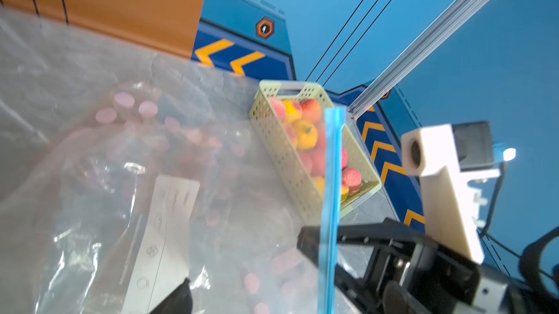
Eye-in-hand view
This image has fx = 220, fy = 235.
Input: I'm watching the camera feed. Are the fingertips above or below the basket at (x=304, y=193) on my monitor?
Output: below
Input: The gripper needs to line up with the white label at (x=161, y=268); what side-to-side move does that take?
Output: 16.8 cm to the left
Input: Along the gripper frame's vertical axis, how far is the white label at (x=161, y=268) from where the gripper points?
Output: 14.4 cm down
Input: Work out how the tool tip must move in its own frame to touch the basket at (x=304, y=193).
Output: 2.7 cm to the right; 13.6 cm down; 29.3 cm forward
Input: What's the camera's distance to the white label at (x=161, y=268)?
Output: 28.1 cm
